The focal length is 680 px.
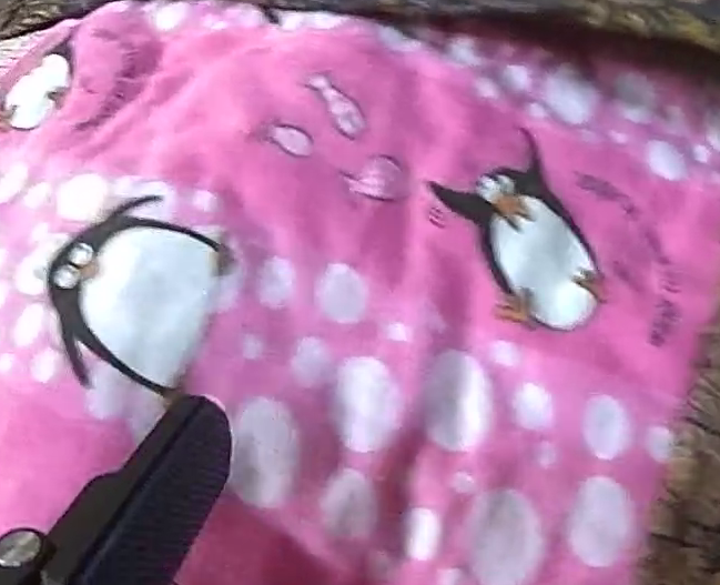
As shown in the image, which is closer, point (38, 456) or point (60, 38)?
point (38, 456)

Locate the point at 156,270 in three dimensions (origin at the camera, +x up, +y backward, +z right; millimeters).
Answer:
(5, -168, -52)

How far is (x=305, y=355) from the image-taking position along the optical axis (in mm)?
166

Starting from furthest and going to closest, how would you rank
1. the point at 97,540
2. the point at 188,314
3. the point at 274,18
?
the point at 274,18, the point at 188,314, the point at 97,540

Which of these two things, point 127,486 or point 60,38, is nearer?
point 127,486

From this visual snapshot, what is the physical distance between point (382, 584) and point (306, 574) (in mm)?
17

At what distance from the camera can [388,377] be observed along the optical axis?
167 mm

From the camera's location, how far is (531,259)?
0.596ft

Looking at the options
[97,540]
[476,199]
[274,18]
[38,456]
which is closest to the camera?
[97,540]

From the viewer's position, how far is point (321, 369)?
0.17m

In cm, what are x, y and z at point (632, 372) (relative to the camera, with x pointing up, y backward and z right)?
(-2.2, -16.8, 7.1)

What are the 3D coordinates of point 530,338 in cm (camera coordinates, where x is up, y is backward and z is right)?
(-1.2, -17.3, 4.4)

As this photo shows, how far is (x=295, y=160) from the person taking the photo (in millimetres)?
188

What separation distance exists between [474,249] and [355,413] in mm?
56

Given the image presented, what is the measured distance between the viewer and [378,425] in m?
0.16

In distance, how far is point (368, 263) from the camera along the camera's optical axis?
178 mm

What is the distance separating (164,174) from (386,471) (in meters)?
0.10

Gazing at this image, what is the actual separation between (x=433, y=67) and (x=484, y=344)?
91mm

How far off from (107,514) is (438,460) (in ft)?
0.30

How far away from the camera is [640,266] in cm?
18.3

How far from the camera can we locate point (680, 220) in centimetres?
19.0

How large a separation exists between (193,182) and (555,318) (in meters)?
0.10
